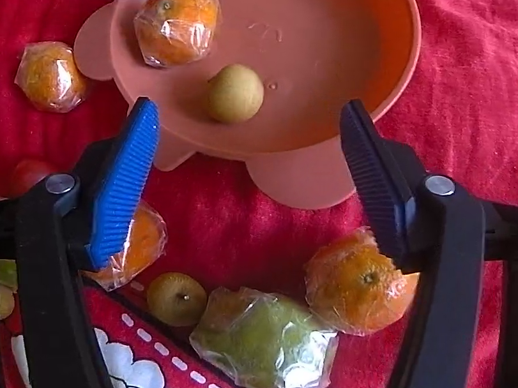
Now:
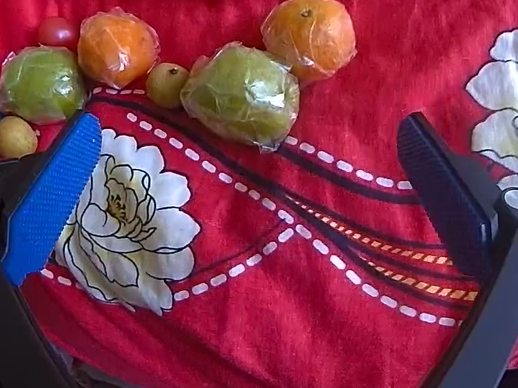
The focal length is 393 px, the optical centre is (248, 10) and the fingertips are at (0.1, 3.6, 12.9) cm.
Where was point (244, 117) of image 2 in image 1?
out of view
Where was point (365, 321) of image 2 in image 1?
out of view
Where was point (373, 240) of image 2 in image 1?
out of view
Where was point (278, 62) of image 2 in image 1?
[320, 328]
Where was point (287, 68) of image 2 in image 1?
[330, 335]
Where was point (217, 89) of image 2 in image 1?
[238, 366]
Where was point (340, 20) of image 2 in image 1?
[406, 285]
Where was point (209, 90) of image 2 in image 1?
[227, 359]
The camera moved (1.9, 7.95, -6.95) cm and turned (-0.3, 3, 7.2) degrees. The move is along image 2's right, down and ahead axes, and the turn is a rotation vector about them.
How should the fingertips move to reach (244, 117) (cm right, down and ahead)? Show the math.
Match in image 1: out of view, so can't triangulate
Depth ≈ 15.1 cm
Right of the camera = (x − centre x) × depth ÷ focal length = (244 − 248) × 15.1 ÷ 393 = -0.2 cm
Down from the camera = (y − centre y) × depth ÷ focal length = (117 − 10) × 15.1 ÷ 393 = 4.1 cm
Offset = (right, down, depth) − fingertips = (-0.2, 4.1, 15.1) − (0.1, 3.6, 12.9) = (-0.3, 0.5, 2.2) cm
If I closed now, would that point be between the fingertips? no
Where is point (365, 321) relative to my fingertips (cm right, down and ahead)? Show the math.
Match in image 1: out of view, so can't triangulate
Depth ≈ 11.0 cm
Right of the camera ≈ 4.5 cm
Down from the camera ≈ 12.0 cm
Offset = (right, down, depth) − fingertips = (4.5, 12.0, 11.0) − (0.1, 3.6, 12.9) = (4.4, 8.4, -1.9) cm
If I closed now, would that point be between the fingertips? no
